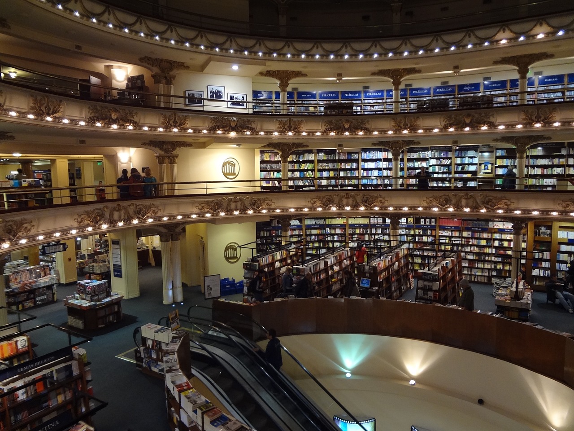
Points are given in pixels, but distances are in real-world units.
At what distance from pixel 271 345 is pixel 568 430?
6.28 metres

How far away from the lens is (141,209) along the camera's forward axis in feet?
39.1

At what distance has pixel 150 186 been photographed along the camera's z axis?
12797mm

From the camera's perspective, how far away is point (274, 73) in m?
15.6

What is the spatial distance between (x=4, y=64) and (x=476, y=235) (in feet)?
50.0

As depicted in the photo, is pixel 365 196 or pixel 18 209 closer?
pixel 18 209

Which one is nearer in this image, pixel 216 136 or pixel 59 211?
pixel 59 211

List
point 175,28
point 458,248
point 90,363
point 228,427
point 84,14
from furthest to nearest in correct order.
point 458,248 > point 175,28 > point 84,14 > point 90,363 > point 228,427

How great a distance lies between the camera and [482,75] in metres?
15.6

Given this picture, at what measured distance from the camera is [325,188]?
53.1 feet

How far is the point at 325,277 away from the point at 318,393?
4.00 metres

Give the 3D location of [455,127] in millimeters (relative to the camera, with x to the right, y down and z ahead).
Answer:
(5646, -2940, 13516)

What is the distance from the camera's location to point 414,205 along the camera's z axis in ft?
46.5

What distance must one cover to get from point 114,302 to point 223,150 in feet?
23.3

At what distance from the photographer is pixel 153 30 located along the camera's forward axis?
492 inches

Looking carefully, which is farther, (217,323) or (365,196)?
(365,196)

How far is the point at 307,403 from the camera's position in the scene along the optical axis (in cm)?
798

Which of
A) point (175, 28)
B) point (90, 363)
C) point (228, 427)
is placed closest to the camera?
point (228, 427)

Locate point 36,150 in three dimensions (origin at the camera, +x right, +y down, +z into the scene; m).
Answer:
(-7.89, -2.04, 12.72)

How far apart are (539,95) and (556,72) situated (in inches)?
36.5

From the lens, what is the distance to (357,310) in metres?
10.9

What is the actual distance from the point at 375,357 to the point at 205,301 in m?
5.90

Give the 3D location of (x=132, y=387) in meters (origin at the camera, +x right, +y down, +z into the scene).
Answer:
(-3.20, 3.56, 8.34)
